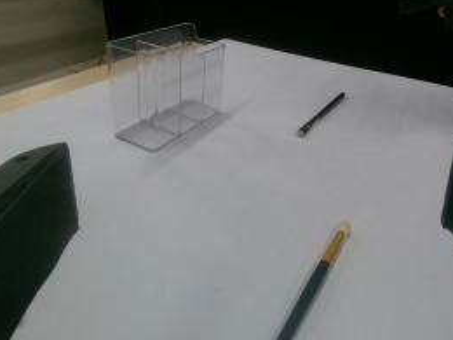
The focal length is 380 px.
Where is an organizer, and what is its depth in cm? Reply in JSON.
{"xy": [166, 82], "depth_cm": 36.4}
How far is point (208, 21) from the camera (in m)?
1.221
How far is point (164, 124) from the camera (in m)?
0.386
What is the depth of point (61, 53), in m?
1.757
